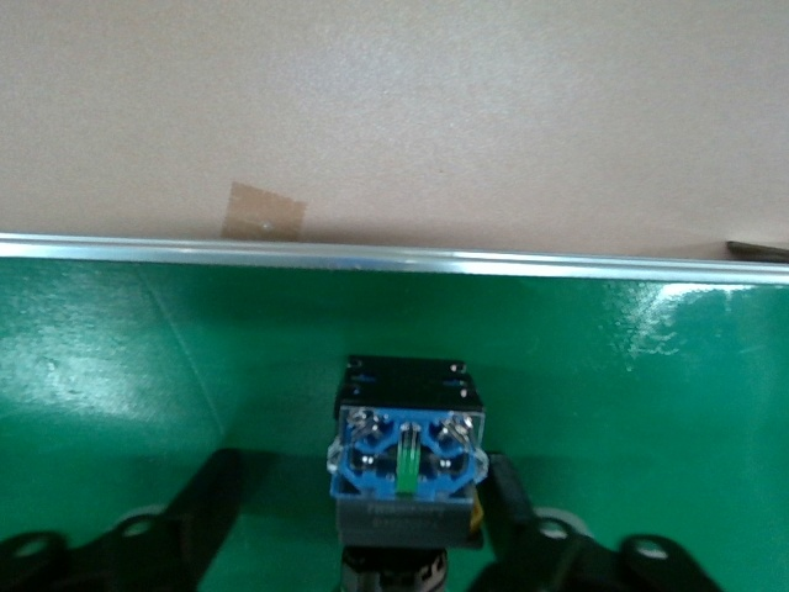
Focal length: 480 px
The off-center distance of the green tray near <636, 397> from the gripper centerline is 3.6 inches right.
